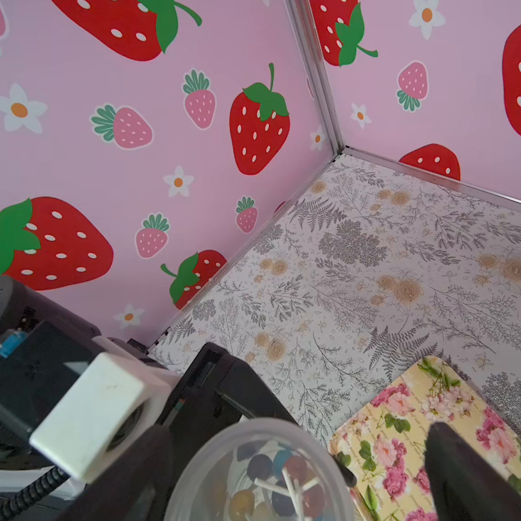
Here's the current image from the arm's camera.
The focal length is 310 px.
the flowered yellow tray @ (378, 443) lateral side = right
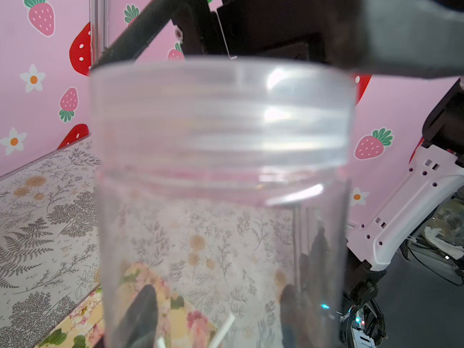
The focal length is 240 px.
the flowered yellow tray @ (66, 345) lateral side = left
